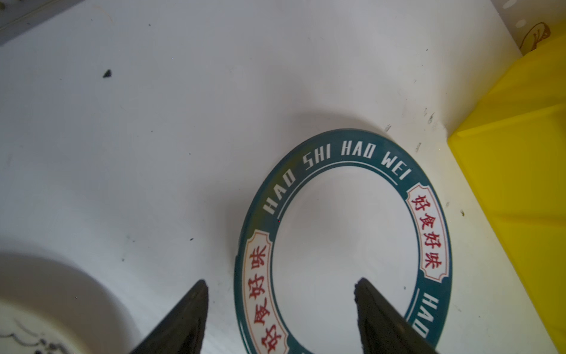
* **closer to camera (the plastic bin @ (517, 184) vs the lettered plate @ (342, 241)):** lettered plate
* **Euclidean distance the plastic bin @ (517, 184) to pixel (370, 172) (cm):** 13.8
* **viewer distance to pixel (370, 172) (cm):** 16.9
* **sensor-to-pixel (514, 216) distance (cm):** 19.9
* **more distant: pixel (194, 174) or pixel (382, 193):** pixel (382, 193)
